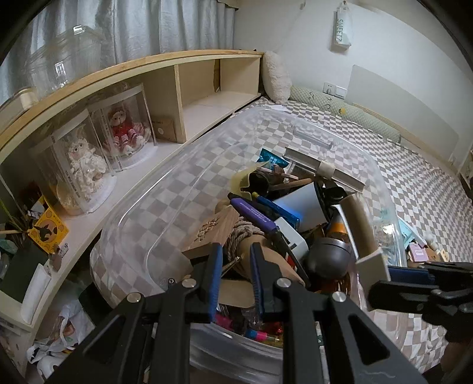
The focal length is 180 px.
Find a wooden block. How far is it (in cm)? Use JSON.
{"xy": [215, 229], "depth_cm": 19.8}
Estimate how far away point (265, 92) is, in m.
0.999
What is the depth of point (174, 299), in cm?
6.6
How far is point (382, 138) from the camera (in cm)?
83.8
